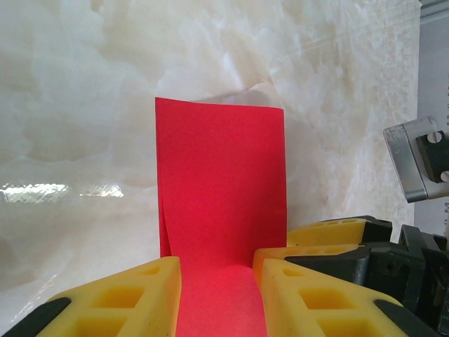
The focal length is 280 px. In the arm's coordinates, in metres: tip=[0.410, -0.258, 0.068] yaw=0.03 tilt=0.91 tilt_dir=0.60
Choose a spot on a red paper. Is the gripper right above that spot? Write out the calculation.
Red paper: pixel (222, 187)
Where the gripper would land: (141, 242)
Offset right in the image ≈ 0.044 m
Offset up in the image ≈ 0.024 m
Image right, in the arm's axes = (cos(yaw), sin(yaw)) = (cos(0.03), sin(0.03)) = (1.000, 0.030)
Image up, in the arm's axes = (-sin(yaw), cos(yaw)) = (-0.030, 1.000)
Move = offset right × image right + offset up × image up = 0.044 × (1.000, 0.030) + 0.024 × (-0.030, 1.000) = (0.043, 0.025) m
Target = tip + move = (0.410, -0.258) + (0.043, 0.025) = (0.453, -0.233) m
Length of the move = √(0.043² + 0.025²) = 0.050 m
Lined up (within 0.02 m)? 0.050 ≥ 0.02, so no
